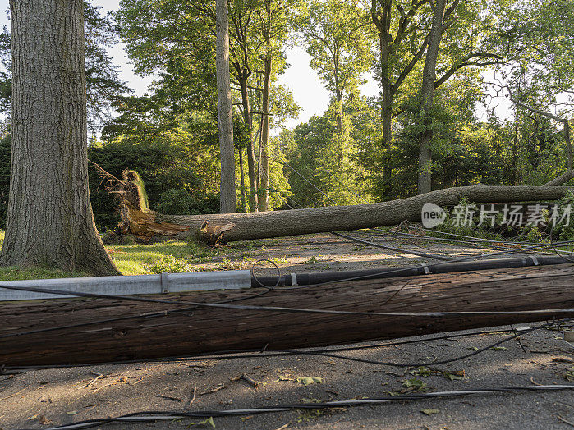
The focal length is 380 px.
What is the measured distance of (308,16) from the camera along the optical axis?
20.1 metres

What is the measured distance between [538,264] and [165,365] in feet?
10.0

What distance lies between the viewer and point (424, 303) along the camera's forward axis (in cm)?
256

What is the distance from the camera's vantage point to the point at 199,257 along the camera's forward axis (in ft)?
27.0

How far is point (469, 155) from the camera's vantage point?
1582 centimetres

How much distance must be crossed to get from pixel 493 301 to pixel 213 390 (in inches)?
80.1

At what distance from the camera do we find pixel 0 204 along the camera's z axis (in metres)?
13.8

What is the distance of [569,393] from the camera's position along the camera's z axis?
252 centimetres

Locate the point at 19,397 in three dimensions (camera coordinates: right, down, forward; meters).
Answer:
(-1.81, 1.23, 2.49)

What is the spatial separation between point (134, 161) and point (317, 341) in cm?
1469

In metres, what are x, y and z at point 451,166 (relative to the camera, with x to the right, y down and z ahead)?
(6.94, -2.07, 16.20)

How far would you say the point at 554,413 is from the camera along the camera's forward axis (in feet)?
7.44

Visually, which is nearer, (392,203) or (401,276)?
(401,276)

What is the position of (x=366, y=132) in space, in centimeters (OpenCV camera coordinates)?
(379, -394, 1813)

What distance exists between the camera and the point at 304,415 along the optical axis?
2.27 m

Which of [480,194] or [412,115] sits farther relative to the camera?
[412,115]

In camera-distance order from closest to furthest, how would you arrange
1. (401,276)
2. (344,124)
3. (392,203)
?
(401,276) < (392,203) < (344,124)

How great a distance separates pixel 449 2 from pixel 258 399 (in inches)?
791

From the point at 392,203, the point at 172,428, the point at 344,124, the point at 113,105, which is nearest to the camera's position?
the point at 172,428

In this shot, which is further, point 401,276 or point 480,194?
point 480,194

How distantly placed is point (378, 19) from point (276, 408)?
1946cm

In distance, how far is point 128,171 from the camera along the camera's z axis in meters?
9.38

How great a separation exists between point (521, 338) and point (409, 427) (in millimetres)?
2115
